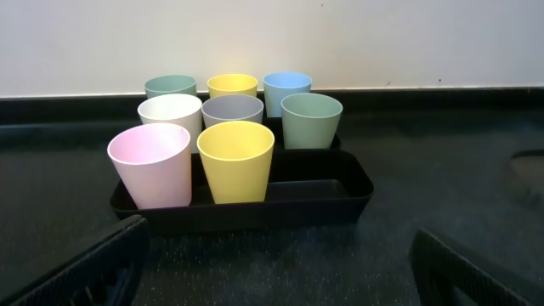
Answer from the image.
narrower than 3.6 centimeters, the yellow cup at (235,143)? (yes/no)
No.

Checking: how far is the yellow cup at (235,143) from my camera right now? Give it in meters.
0.295 meters.

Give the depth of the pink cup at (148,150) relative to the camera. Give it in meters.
0.289 meters.

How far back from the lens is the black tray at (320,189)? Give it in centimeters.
33.9 centimeters.

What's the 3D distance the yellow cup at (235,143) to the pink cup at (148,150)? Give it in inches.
3.6 inches.

